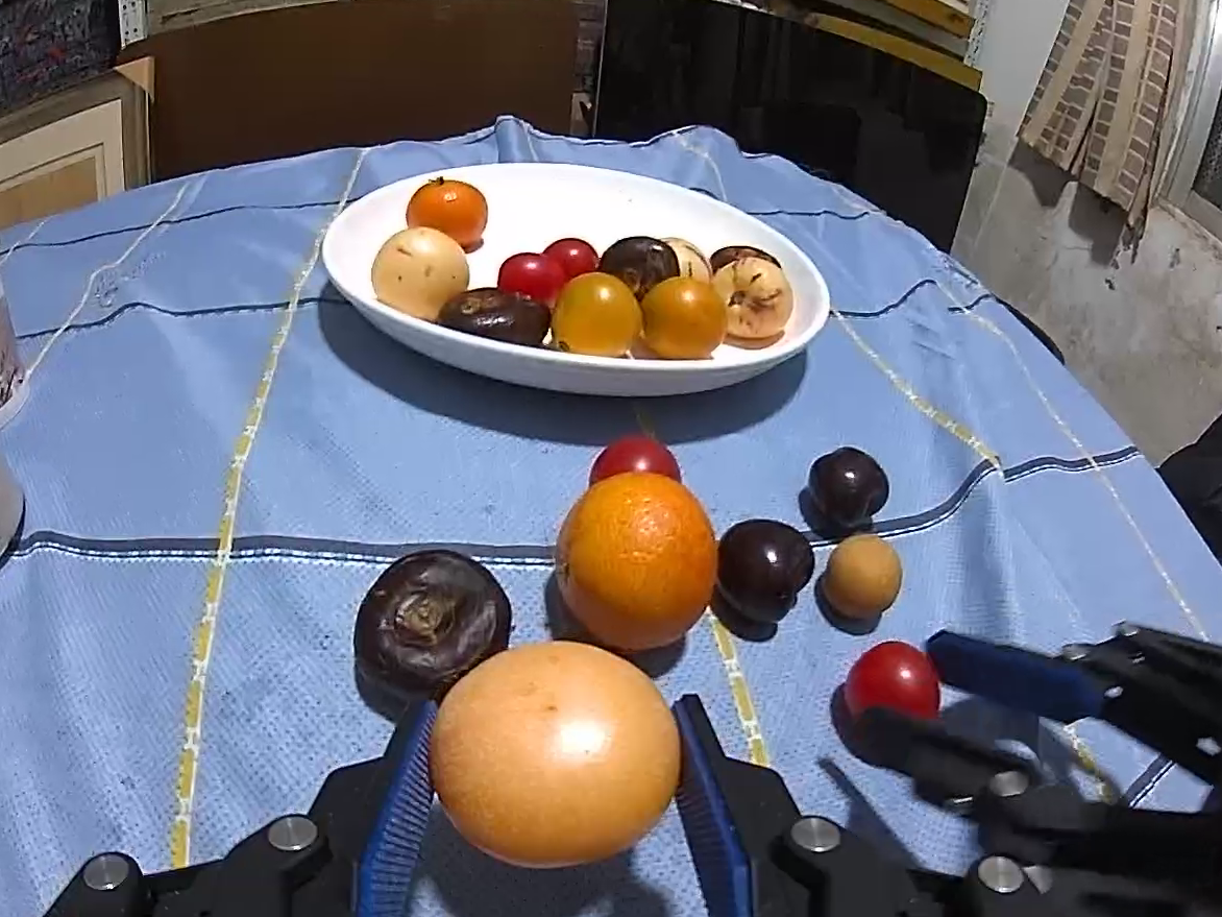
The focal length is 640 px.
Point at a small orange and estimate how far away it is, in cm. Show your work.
Pixel: (639, 543)
Edges: (636, 472), (636, 650)
Apparent size = 650 - 472 = 178 px
Physical size ~ 4.6 cm
Distance from the camera = focal length * physical size / apparent size = 640 * 4.6 / 178 = 16.5 cm
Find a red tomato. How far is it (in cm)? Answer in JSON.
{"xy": [894, 675], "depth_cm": 15.7}
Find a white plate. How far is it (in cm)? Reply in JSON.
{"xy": [540, 203], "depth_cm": 36.6}
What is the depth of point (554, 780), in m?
0.094
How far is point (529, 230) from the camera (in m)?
0.354
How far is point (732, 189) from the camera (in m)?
0.471
